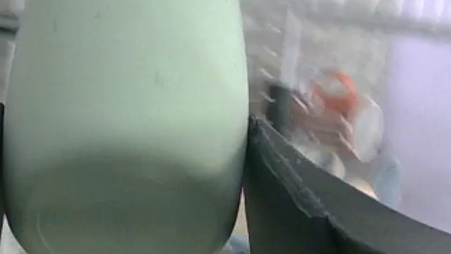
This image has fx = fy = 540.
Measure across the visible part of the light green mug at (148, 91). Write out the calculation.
True span ≈ 5.8 cm
Endpoints: (9, 89), (248, 94)
Span in pixels = sqrt((248 - 9)^2 + (94 - 89)^2) = 239 px
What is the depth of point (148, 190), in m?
0.115
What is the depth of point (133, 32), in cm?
12.2
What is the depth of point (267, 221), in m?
0.114
